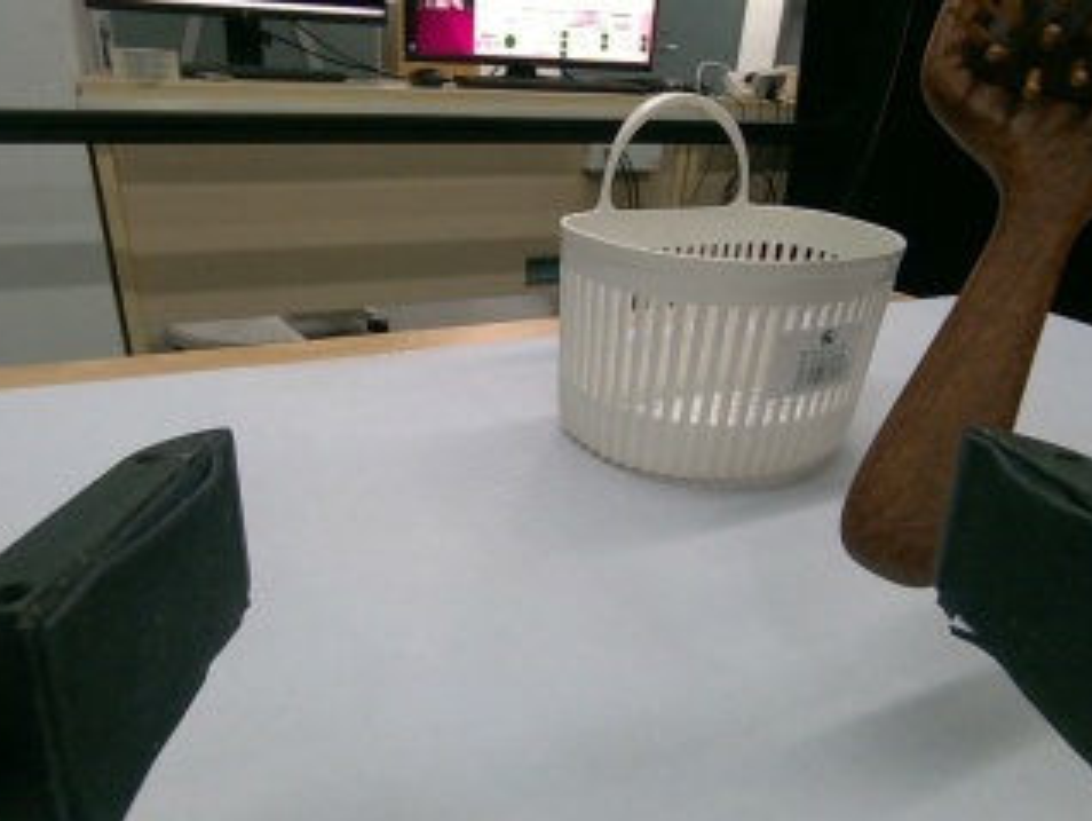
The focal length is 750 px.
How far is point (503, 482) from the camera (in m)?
0.33
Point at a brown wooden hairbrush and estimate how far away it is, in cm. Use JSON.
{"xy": [1076, 91], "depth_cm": 18.1}
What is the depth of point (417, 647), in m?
0.23
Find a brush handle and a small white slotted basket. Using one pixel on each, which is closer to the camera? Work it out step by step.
Brush handle: at (970, 376), depth ≈ 18.0 cm
Small white slotted basket: at (722, 300), depth ≈ 29.0 cm
Compare the depths: 18.0 < 29.0
Answer: brush handle
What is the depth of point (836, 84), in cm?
126.5
